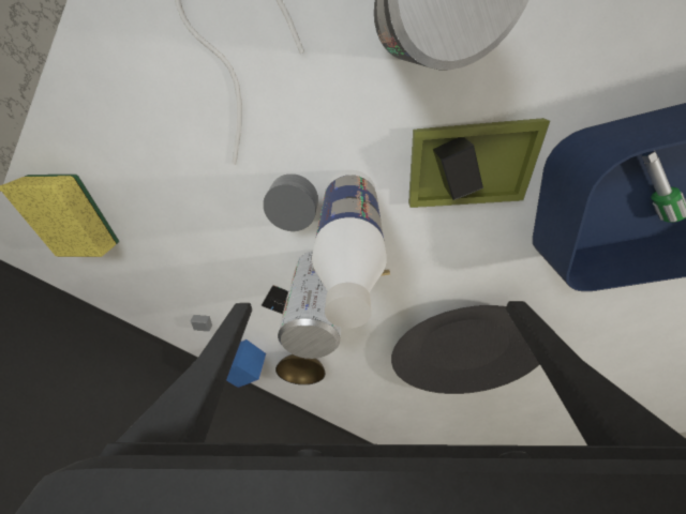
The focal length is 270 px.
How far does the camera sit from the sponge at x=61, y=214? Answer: 30.3 centimetres
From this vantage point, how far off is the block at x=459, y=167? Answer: 25.3 centimetres
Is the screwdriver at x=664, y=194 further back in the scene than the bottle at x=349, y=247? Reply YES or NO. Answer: YES
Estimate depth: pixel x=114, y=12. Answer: 22.4 centimetres
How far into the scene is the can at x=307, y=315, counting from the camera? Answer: 27.3 centimetres
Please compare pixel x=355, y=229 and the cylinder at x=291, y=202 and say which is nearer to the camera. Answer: pixel x=355, y=229
